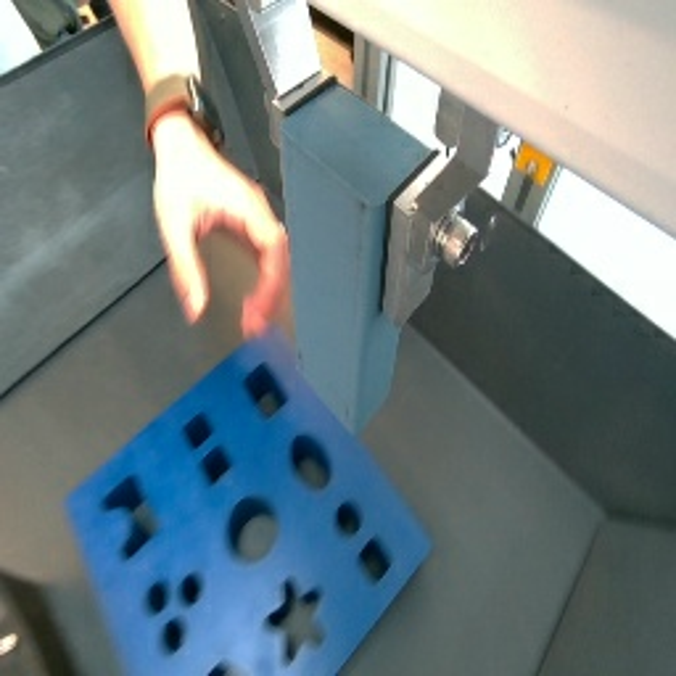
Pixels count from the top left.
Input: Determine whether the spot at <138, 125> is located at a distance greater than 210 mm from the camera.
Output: yes
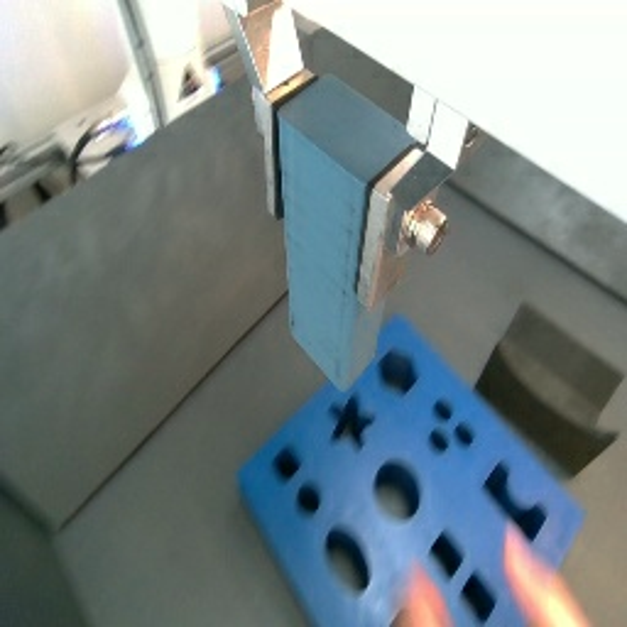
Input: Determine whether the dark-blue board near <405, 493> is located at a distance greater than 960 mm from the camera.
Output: no
